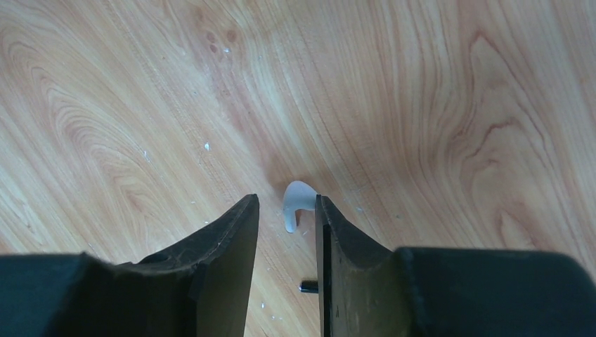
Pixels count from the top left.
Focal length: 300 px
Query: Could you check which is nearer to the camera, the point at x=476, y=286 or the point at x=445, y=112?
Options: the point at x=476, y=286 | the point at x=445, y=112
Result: the point at x=476, y=286
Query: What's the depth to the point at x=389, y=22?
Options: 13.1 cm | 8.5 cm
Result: 13.1 cm
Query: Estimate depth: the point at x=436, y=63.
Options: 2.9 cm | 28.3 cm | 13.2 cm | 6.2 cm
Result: 13.2 cm
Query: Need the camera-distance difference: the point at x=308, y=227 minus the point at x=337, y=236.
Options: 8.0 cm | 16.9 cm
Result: 8.0 cm
